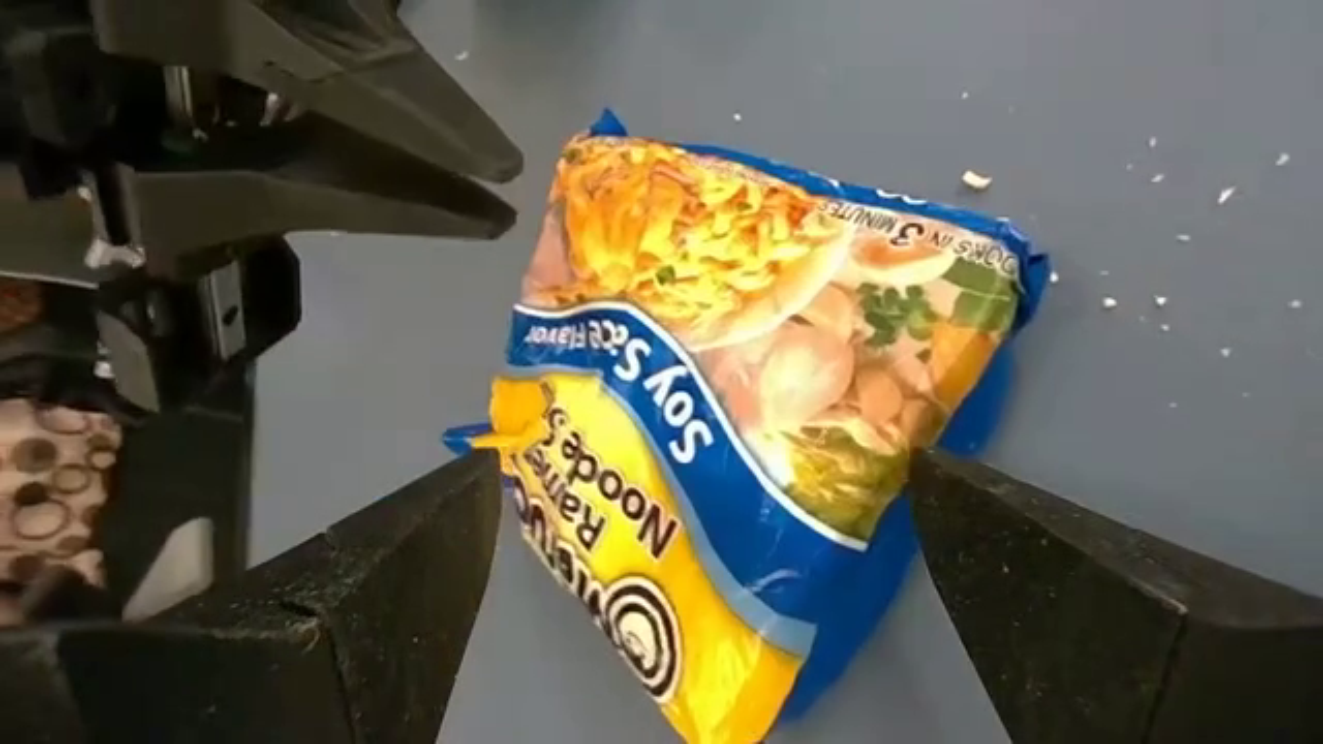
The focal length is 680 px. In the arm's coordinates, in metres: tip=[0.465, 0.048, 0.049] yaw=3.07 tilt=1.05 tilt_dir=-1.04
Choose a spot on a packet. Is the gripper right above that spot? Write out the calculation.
Packet: at (745, 414)
Spot straight below the gripper: (762, 498)
Offset right in the image ≈ -0.001 m
Offset up in the image ≈ 0.015 m
Image right, in the arm's axes = (cos(yaw), sin(yaw)) = (cos(3.07), sin(3.07)) = (-0.997, 0.072)
Image up, in the arm's axes = (-sin(yaw), cos(yaw)) = (-0.072, -0.997)
Move = offset right · image right + offset up · image up = -0.001 · (-0.997, 0.072) + 0.015 · (-0.072, -0.997) = (0.000, -0.015) m
New position = tip + move = (0.465, 0.048) + (0.000, -0.015) = (0.465, 0.033) m
Distance to move = √(0.000² + (-0.015)²) = 0.015 m
Lined up (within 0.02 m)? 0.015 < 0.02, so yes
